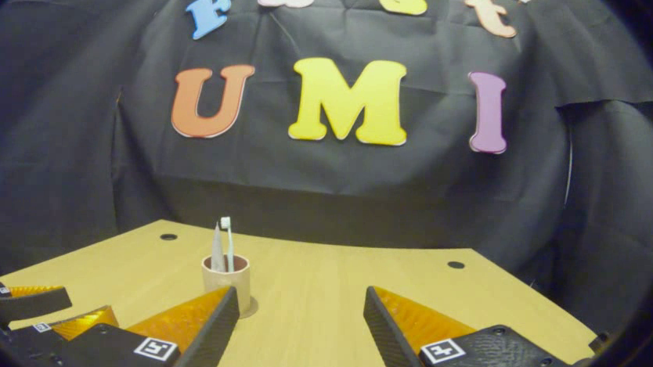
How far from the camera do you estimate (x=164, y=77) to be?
649 mm

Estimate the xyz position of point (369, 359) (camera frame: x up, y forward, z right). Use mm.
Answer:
(-262, 250, 65)

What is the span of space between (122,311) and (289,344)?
0.267 meters

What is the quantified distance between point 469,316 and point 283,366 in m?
0.327

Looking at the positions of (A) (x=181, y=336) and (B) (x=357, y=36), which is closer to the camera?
(A) (x=181, y=336)

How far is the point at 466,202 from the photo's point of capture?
2.031 feet

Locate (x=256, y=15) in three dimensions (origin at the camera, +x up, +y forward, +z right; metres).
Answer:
(0.648, 0.639, -0.217)

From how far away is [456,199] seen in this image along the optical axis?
2.043 feet

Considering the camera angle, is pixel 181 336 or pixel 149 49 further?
pixel 149 49

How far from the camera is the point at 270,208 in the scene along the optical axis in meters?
0.665

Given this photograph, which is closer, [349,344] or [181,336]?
[181,336]

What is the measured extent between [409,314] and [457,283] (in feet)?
1.528

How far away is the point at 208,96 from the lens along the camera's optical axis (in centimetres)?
65.8

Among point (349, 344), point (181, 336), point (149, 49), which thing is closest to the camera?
point (181, 336)

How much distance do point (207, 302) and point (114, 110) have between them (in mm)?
971

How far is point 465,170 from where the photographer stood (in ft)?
1.992

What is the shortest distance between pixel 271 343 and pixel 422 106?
670 millimetres

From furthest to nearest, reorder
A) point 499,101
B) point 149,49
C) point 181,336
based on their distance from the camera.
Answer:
point 149,49, point 499,101, point 181,336

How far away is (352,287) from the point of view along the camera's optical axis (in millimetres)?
453

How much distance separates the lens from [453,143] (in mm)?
603

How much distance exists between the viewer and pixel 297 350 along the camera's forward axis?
10.31 inches

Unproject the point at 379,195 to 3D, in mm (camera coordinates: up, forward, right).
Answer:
(-34, 639, 138)

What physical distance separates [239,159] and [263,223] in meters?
0.213
